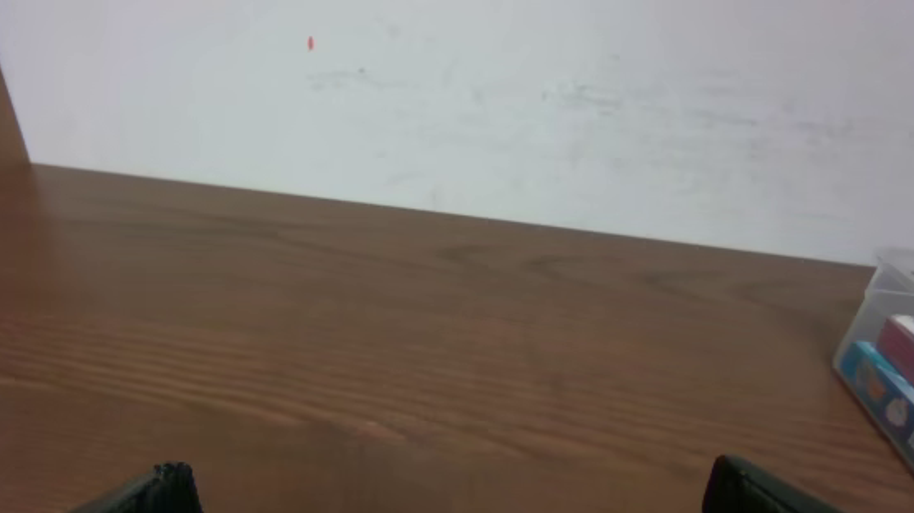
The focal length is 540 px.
Prompt: If I wanted my jaws lined up with the box at (898, 359), how far would I slide sideways, in centimetres? A rough figure will do. Spell it out.
Response: right: thirty-two centimetres

Prompt: What's the along-axis gap between the gripper tips and the box at (898, 359), in centimetres? A rough figure will do. Spell it out.
Response: twenty-four centimetres

